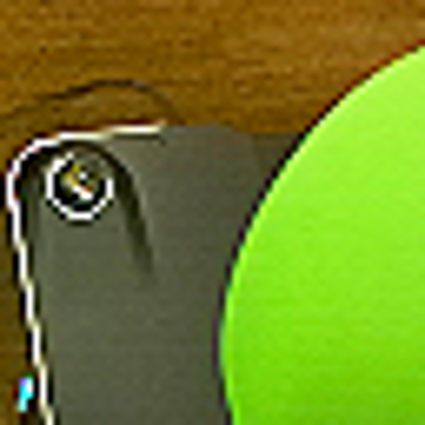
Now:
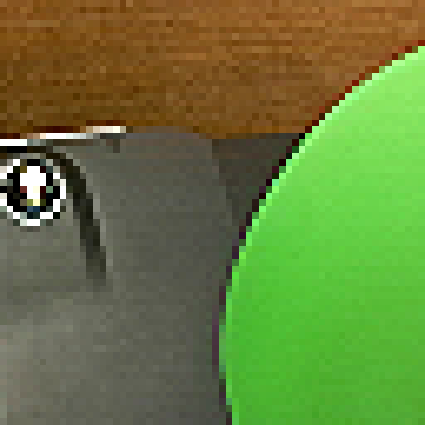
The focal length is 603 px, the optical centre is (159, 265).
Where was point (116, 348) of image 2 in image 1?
[163, 343]
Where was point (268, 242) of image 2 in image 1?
on the gripper
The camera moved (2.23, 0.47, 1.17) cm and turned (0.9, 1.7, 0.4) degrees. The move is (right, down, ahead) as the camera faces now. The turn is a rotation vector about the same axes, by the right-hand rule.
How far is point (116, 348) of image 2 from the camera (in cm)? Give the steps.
Match in image 1: (163, 343)
Lens distortion: small
Without the rotation = (163, 343) rotated by (-0.9, -1.7, -0.4) degrees = (146, 353)
Parallax in x = 146 − 116 = 30 px
Pixels from centre = 146 − 159 = -13 px
Depth = (focal length × move right − pixels from centre × move ahead) / parallax = (603 × 2.23 − (-13) × 1.17) / 30 = (1344.69 − (-15.21)) / 30 = 1359.9 / 30 = 45.3 cm
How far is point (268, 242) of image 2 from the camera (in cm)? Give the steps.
Match in image 1: it moves with the camera, so can't triangulate
Depth by eye ≈ 14.2 cm
